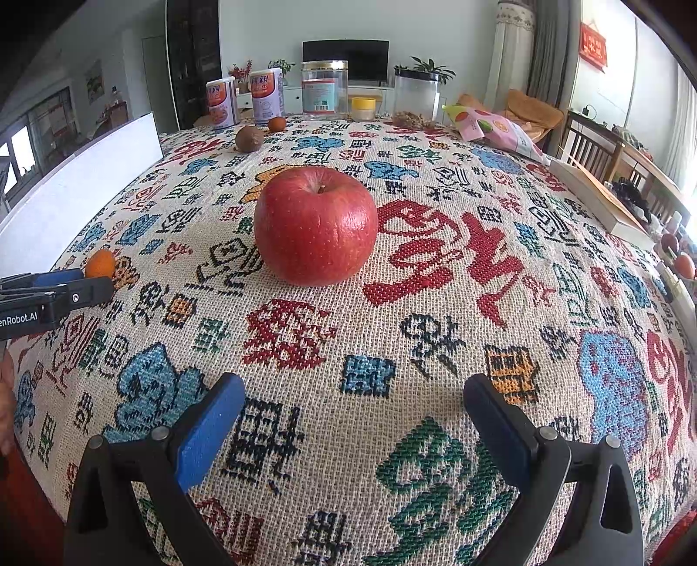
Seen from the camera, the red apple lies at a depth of 4in.
